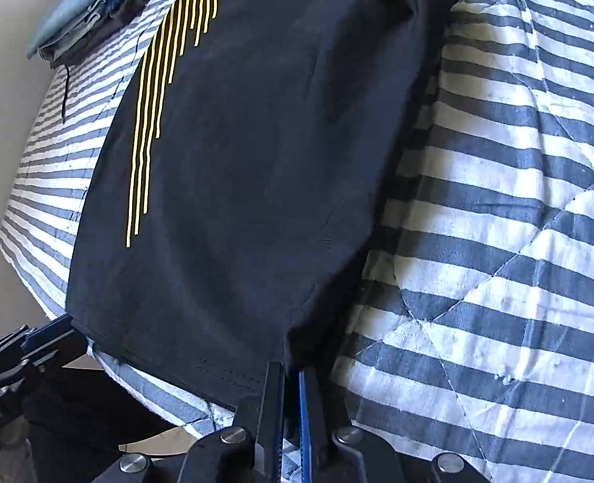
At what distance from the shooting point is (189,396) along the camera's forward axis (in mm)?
136

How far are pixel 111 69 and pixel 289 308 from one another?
367 millimetres

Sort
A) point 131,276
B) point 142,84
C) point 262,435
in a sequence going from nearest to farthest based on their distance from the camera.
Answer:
1. point 262,435
2. point 131,276
3. point 142,84

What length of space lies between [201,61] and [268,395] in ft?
0.684

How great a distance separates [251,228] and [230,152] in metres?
0.046

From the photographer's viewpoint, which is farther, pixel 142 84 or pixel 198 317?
pixel 142 84

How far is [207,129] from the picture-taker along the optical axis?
0.574ft

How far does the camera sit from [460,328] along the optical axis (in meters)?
0.101

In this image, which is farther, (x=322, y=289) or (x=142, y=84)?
(x=142, y=84)

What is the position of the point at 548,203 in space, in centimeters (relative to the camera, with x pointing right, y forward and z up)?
(9.3, 9.3, 1.8)

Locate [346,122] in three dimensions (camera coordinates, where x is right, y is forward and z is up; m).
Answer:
(0.021, 0.133, 0.052)

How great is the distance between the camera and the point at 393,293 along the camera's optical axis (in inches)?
4.59

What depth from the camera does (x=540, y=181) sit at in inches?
3.75

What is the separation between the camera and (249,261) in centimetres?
14.5

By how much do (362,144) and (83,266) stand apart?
0.673 ft

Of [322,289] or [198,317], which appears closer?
[322,289]

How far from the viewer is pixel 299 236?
0.136 m

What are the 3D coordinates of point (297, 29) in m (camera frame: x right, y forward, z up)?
(0.001, 0.158, 0.124)

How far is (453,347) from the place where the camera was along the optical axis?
0.329 ft

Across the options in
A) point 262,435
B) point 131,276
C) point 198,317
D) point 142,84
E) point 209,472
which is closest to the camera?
point 209,472

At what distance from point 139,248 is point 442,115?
0.580ft

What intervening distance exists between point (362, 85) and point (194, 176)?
10.0 centimetres

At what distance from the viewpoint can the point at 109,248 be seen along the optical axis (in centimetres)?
19.2
